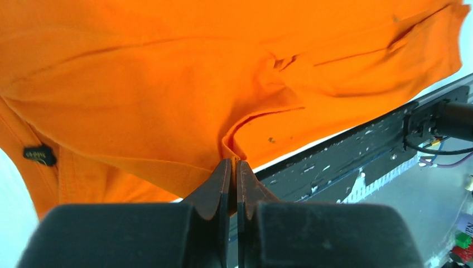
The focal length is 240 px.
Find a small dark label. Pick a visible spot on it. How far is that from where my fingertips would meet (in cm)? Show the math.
Where the fingertips would meet: pixel (231, 164), depth ~ 14.9 cm
Small dark label: pixel (39, 154), depth ~ 17.0 cm
Ahead = object depth - fingertip depth = 17.0 - 14.9 = 2.1 cm
Right of the fingertips ~ -13.7 cm
Down from the fingertips ~ -0.4 cm
Total distance = sqrt(ahead**2 + right**2 + down**2) = sqrt(2.1**2 + (-13.7)**2 + (-0.4)**2) = 13.9 cm
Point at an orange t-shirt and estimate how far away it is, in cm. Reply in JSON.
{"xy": [167, 84], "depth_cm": 20.4}
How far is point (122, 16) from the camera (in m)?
0.174
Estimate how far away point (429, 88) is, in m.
0.418
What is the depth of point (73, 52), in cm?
16.4
